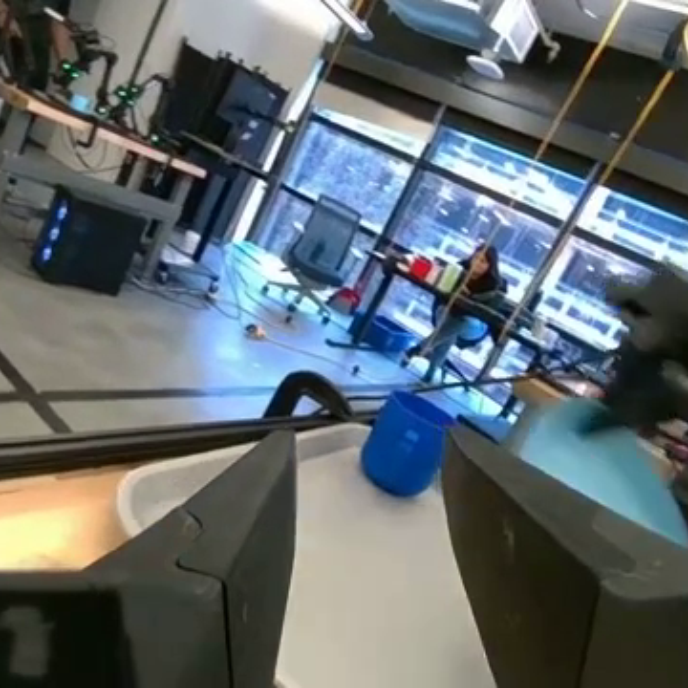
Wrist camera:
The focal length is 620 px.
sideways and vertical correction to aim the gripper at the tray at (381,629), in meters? 0.032 to the right / 0.277 down
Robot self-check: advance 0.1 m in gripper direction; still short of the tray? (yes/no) yes
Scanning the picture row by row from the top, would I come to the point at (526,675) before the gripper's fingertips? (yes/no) no
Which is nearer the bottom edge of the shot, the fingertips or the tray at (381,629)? the tray at (381,629)
